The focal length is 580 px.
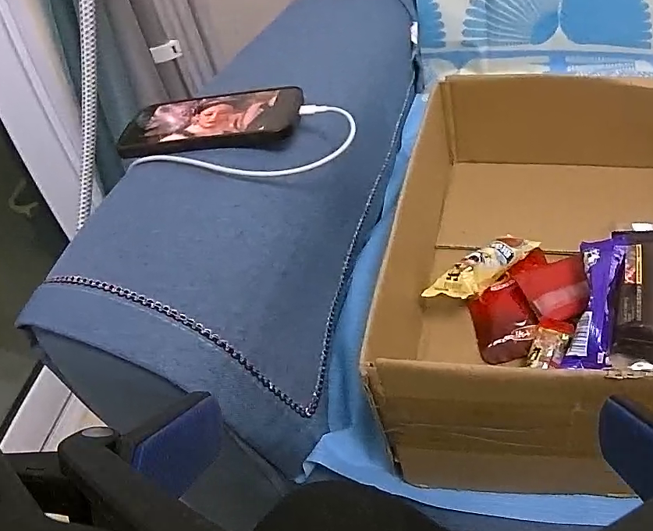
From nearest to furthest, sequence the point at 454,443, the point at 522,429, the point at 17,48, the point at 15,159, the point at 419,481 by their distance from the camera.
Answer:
1. the point at 522,429
2. the point at 454,443
3. the point at 419,481
4. the point at 17,48
5. the point at 15,159

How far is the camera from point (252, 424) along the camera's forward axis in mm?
363

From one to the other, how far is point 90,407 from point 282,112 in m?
0.283

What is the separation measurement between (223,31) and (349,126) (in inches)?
32.52

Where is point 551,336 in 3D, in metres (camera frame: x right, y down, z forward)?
(0.159, 0.051, 0.388)

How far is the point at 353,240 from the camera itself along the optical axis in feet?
1.689

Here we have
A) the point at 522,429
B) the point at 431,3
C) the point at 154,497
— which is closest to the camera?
the point at 154,497

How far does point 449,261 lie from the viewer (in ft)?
1.626

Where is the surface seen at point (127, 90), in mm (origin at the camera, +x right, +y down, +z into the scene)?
(-346, -292, 917)

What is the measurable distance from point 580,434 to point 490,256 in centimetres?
17.4

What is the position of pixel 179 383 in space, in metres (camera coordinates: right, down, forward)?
(-0.089, 0.069, 0.332)

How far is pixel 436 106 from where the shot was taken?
0.529 meters

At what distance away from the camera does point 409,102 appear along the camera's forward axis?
0.727 meters

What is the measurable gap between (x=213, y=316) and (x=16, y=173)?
3.206ft

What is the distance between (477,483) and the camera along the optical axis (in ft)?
1.189

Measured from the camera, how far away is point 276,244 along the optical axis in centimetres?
41.7

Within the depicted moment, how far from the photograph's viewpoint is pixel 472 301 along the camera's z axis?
44.9 centimetres

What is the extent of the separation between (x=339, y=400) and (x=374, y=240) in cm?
18.4

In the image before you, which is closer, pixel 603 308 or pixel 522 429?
pixel 522 429

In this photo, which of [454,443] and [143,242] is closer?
[454,443]

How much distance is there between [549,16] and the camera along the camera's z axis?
2.340 feet

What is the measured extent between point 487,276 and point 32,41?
988mm

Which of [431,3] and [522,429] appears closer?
[522,429]
